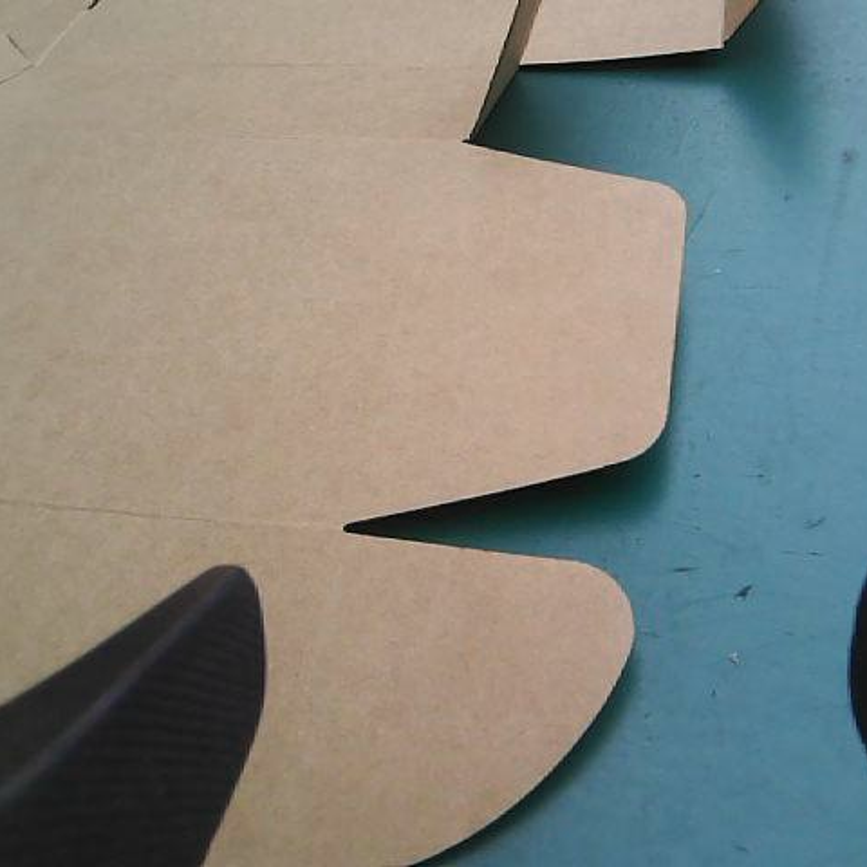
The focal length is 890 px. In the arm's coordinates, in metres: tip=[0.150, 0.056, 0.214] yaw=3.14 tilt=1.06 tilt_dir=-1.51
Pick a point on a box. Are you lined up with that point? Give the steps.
Box: at (289, 307)
Spot straight below the gripper: (594, 861)
Error right in the image ~ -0.115 m
Error up in the image ~ 0.197 m
Image right, in the arm's axes = (cos(yaw), sin(yaw)) = (cos(3.14), sin(3.14)) = (-1.000, 0.002)
Image up, in the arm's axes = (-sin(yaw), cos(yaw)) = (-0.002, -1.000)
Move = error right * image right + error up * image up = -0.115 * (-1.000, 0.002) + 0.197 * (-0.002, -1.000) = (0.115, -0.197) m
New position = tip + move = (0.150, 0.056) + (0.115, -0.197) = (0.265, -0.141) m
Distance to move = sqrt(0.115**2 + (-0.197)**2) = 0.228 m
Lined up (within 0.02 m)? 0.228 >= 0.02, so no
